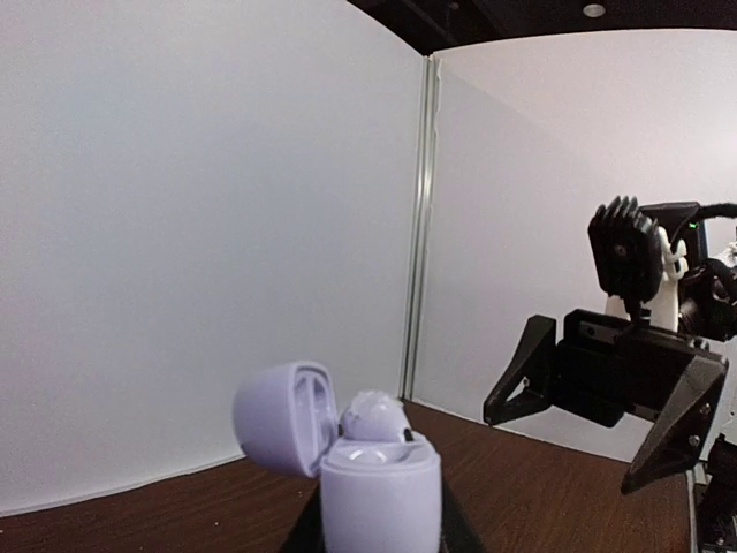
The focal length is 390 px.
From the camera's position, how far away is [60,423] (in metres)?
0.389

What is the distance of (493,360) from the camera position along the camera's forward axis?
88.7cm

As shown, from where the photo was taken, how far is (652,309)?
0.214 metres

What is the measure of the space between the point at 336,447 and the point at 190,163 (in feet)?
1.889

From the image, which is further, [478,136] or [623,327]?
[478,136]

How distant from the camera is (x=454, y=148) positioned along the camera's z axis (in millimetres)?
946

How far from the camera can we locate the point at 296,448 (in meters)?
0.071

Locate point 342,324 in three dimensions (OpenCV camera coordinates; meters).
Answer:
(-0.077, 0.078, 0.827)

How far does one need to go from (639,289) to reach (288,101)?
2.169 ft

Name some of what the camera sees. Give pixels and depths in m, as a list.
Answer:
- seated earbud [374, 416]: 0.086 m

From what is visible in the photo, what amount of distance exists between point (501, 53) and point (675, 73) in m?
0.440

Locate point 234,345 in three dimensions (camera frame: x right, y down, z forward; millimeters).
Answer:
(-244, 96, 620)

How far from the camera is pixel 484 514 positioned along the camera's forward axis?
0.496m

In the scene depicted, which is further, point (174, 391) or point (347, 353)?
point (347, 353)

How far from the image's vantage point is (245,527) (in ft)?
1.406

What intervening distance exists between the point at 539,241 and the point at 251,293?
613mm

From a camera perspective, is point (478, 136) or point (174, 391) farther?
point (478, 136)

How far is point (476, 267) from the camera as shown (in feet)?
3.009
